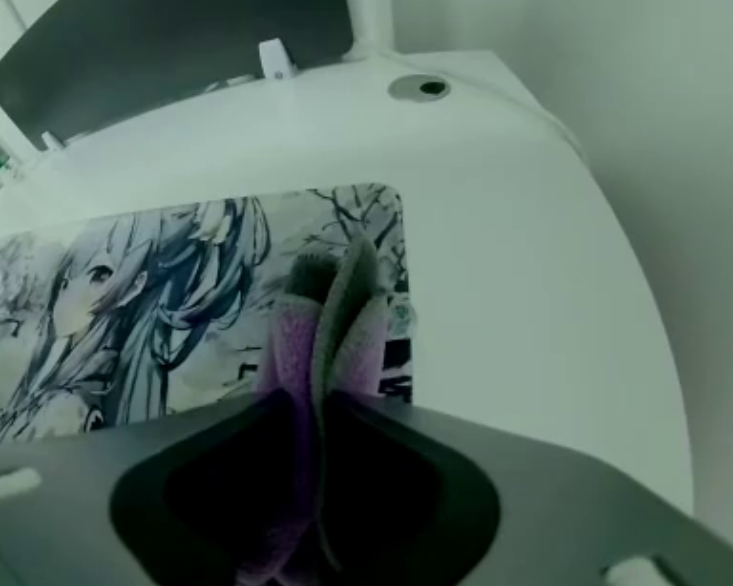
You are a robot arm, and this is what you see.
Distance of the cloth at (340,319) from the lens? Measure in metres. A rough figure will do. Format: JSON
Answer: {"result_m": 0.11}
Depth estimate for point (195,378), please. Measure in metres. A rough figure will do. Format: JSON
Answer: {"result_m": 0.14}
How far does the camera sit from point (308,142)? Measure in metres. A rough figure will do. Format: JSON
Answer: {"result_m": 0.24}
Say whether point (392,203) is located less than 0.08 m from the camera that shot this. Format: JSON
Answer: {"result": false}
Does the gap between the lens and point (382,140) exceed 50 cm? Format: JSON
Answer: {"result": false}
